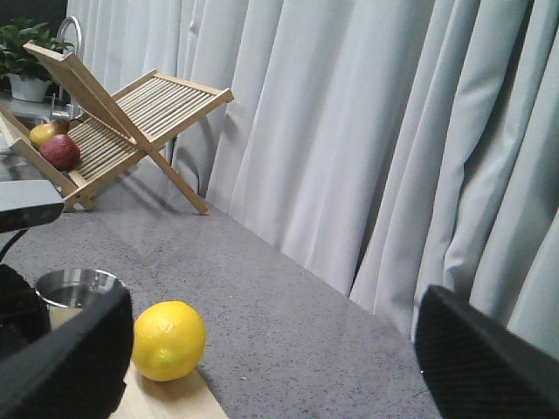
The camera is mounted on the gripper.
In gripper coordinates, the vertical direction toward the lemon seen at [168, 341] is down.
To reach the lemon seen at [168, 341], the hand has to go left.
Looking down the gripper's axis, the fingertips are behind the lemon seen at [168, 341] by 189mm.
